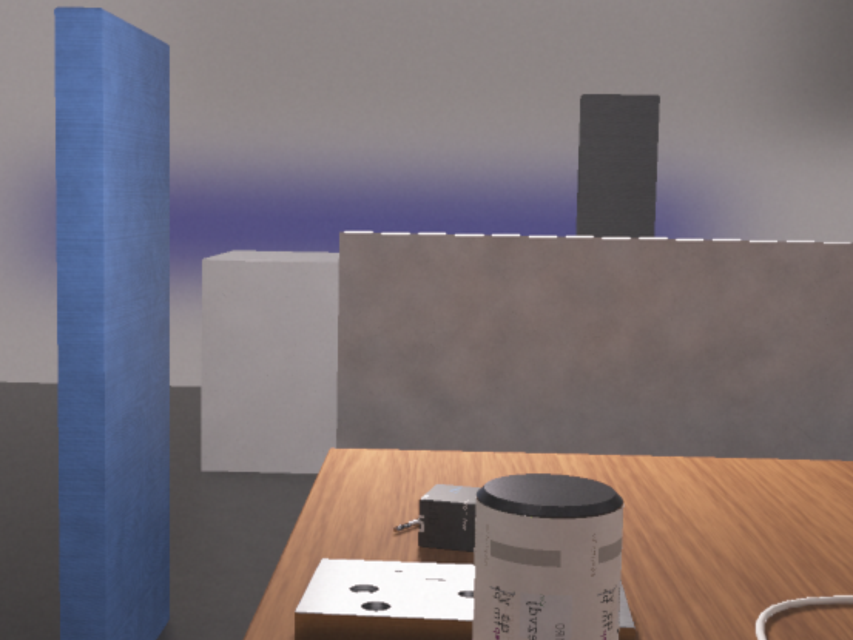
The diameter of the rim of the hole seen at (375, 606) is 0.019 m.
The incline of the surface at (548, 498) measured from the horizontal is 1 deg.
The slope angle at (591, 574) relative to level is 90 deg.
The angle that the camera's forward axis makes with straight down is 84 deg.
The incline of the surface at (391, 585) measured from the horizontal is 0 deg.
